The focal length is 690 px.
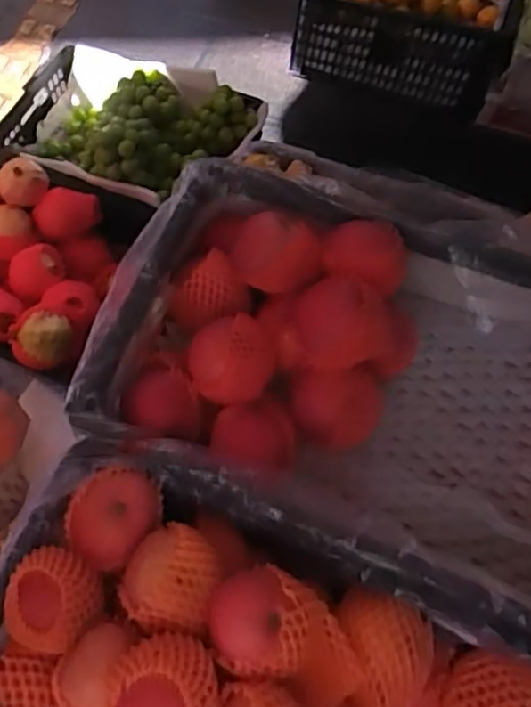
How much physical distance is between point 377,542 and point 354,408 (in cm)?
13.8

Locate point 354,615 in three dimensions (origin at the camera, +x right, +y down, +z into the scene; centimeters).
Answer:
(6.5, 20.3, 62.2)

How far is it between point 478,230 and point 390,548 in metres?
0.321

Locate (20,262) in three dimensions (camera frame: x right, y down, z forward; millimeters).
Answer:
(-422, -156, 1132)

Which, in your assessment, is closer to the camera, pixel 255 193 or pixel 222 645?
pixel 222 645

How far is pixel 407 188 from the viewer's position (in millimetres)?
838

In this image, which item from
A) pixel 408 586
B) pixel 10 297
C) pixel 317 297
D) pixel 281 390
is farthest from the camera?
pixel 10 297

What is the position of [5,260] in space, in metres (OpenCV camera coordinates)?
(-0.453, -0.161, 1.143)

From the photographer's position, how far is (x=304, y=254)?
71.9 cm

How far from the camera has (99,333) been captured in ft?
2.237

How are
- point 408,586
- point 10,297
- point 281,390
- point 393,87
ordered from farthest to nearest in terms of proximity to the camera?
point 393,87 > point 10,297 > point 281,390 > point 408,586

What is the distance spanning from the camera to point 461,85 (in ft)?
5.273

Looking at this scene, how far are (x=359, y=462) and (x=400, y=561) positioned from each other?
13.2 cm

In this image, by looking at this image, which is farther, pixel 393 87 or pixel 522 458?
pixel 393 87

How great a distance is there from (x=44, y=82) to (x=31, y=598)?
3.649 feet

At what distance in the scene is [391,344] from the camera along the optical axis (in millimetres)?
741

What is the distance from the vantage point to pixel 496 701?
616 mm

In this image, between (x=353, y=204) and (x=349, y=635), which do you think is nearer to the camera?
(x=349, y=635)

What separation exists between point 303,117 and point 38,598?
1.525 m

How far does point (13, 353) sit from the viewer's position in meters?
1.028

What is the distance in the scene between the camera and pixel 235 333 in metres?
0.682

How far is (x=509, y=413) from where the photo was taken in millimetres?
805

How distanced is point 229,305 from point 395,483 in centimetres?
23.5
